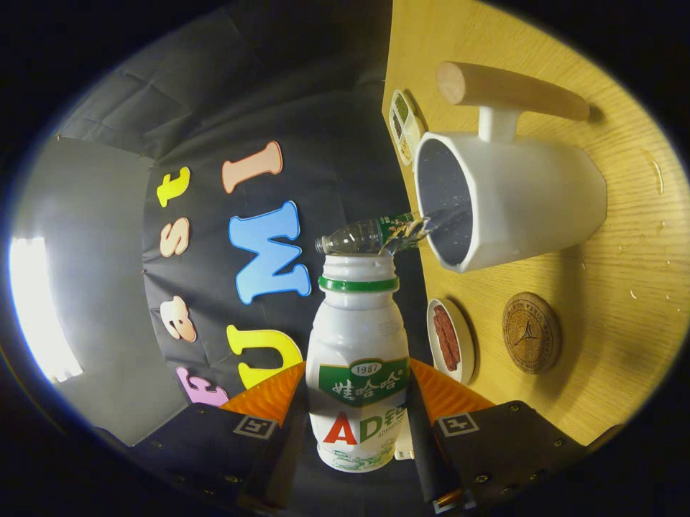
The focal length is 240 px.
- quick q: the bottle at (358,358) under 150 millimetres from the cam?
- Yes.
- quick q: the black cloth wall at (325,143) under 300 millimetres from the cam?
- No.
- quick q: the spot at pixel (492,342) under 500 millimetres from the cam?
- Yes.
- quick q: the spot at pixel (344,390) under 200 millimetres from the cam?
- Yes.
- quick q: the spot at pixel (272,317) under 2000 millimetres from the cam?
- Yes.
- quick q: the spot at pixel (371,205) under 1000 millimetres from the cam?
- Yes.
